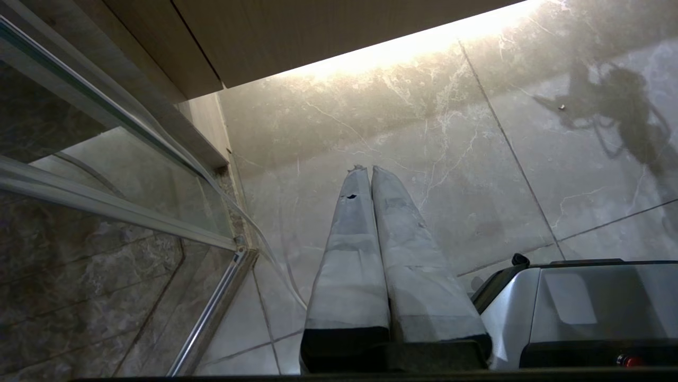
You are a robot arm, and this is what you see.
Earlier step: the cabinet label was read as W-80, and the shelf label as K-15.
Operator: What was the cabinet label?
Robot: W-80
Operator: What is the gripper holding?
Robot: Nothing.
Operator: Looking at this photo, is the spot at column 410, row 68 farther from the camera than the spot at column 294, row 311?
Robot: yes
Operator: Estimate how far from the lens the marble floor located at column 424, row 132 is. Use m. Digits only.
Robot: 0.70
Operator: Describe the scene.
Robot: The camera looks down past two pale, tapered gripper fingers at a grey tiled floor with light veining. A glass panel with metal framing is on the left, and a wooden surface with a bright glow beneath it is at the top. A grey and black object sits at the lower right, and a shadow falls on the floor at the right.
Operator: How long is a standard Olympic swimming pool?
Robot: 50 metres
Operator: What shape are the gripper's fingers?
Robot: They are long and taper toward the tips.
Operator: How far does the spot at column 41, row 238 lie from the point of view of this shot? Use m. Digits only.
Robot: 0.62
